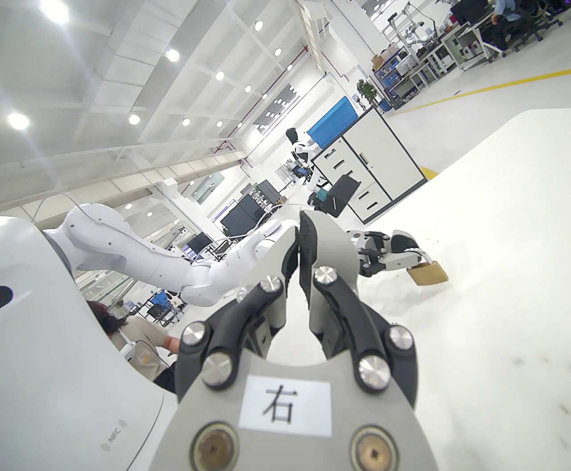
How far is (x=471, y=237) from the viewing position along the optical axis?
317 millimetres

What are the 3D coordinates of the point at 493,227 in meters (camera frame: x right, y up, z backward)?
(0.302, -0.013, -0.298)

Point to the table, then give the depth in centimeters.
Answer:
(490, 201), 33.7 centimeters

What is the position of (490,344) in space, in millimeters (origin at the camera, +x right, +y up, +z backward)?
(205, -127, -196)

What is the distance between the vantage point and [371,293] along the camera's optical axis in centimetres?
39.7

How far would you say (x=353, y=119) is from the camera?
1.665 meters

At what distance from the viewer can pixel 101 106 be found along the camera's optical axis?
3.010 metres

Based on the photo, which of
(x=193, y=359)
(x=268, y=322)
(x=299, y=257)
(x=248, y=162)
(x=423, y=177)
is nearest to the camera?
(x=193, y=359)

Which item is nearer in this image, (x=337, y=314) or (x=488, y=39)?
(x=337, y=314)

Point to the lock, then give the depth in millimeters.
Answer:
[428, 272], 302 millimeters

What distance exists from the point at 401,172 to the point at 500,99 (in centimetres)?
145.0

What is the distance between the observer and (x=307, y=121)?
552.6 cm

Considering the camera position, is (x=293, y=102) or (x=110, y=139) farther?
(x=293, y=102)

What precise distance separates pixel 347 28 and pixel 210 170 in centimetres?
449.1

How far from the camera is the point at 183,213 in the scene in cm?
472.0

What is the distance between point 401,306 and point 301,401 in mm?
332

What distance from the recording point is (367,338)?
2.54 inches

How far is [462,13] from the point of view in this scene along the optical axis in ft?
8.988

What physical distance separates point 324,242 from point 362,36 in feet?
19.645
